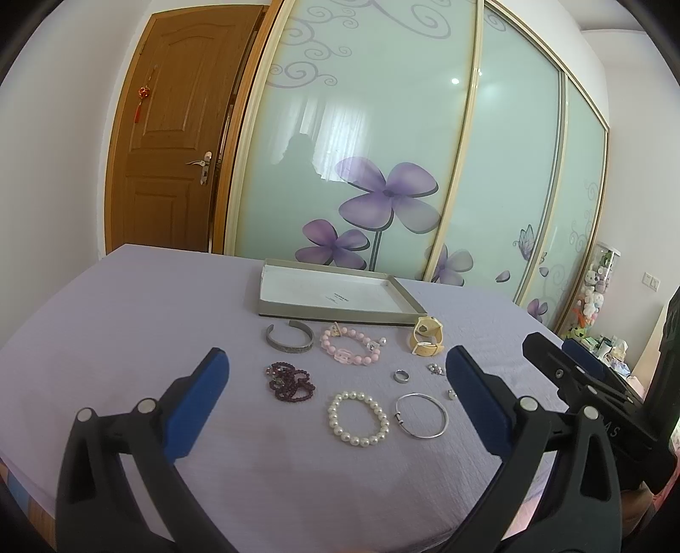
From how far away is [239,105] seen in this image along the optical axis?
0.680 m

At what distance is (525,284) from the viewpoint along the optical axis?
4.418 ft

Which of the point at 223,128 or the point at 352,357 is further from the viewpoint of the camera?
the point at 223,128

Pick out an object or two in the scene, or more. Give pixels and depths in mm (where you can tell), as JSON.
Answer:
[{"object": "pearl bracelet", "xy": [358, 419]}, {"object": "open grey tray", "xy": [271, 309], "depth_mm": 386}, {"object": "lilac bedspread", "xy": [128, 323], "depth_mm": 277}, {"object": "wooden door", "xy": [170, 162], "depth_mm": 1134}]

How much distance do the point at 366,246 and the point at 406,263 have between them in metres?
0.205

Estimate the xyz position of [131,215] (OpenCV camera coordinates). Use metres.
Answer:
(-1.289, -0.389, 1.210)

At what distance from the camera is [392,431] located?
0.237 meters

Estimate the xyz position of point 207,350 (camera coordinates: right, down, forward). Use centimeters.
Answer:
(-16.4, 9.0, 28.7)

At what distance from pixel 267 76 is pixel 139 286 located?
778mm

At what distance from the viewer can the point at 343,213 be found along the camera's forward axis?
3.087 feet

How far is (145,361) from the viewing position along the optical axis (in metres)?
0.233

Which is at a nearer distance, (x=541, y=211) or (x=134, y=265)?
(x=134, y=265)

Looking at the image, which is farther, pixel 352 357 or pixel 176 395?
pixel 352 357

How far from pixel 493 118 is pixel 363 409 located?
1290mm

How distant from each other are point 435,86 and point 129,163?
169.6 centimetres

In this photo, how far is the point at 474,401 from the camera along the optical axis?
8.1 centimetres

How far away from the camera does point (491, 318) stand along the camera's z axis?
0.573 m

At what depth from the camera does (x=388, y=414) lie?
0.260 m
